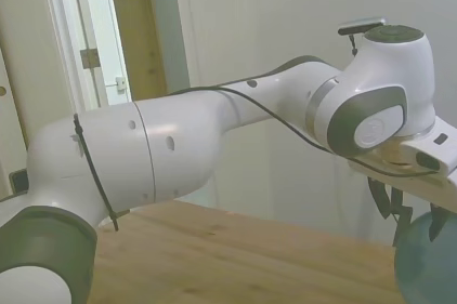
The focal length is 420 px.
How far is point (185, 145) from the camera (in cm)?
40.5
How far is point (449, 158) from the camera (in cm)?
52.9
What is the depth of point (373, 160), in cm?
65.3
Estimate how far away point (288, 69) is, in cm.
58.0
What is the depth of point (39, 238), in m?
0.342
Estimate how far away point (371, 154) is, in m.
0.650
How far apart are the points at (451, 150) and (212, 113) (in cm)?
31.3
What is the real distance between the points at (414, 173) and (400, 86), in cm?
16.4
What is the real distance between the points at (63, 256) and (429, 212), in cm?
52.0
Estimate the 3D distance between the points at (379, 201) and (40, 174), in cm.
54.2
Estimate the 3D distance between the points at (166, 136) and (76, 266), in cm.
13.7
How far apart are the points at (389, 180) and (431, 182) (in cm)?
7.4
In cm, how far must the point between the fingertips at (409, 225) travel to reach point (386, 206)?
4.8
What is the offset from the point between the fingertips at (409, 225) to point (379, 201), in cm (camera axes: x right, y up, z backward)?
-4.6, 3.8, -1.1
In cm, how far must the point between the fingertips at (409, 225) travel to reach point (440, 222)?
7.4
